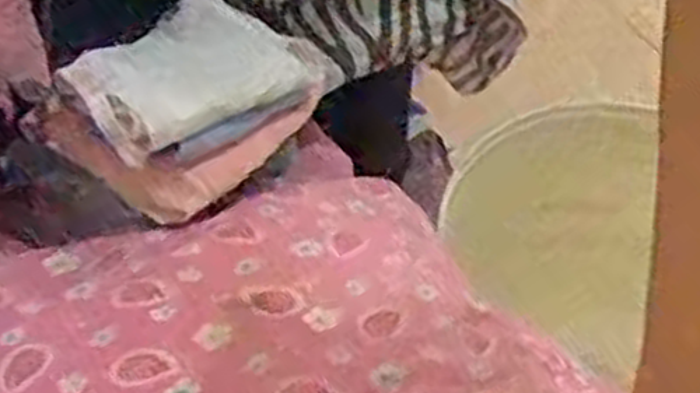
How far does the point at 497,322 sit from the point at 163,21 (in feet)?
0.885

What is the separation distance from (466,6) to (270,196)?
0.201 metres

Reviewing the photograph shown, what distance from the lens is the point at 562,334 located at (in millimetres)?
1118

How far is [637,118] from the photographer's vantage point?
1120mm

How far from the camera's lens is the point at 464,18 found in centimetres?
75.3

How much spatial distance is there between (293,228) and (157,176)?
0.082 metres

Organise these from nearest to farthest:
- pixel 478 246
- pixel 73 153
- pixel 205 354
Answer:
pixel 205 354, pixel 73 153, pixel 478 246

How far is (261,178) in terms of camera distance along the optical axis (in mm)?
670

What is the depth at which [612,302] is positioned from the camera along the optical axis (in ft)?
3.715

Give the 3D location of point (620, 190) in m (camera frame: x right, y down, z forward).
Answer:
(0.279, -0.006, 1.137)

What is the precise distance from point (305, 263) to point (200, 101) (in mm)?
115

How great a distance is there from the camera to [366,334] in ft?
1.824

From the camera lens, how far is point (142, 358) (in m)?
0.531

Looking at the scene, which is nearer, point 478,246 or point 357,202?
point 357,202

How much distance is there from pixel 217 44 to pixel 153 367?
0.761ft

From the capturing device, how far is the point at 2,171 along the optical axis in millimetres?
646

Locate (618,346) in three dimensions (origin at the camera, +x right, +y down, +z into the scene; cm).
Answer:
(27.3, 15.2, 113.3)

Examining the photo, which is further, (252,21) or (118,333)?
(252,21)

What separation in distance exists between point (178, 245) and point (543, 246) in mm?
574

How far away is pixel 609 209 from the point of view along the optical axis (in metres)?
1.127

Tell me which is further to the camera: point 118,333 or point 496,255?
point 496,255

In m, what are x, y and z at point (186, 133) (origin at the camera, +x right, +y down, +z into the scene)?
(-0.091, -0.035, 0.610)

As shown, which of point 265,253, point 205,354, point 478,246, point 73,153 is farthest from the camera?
point 478,246
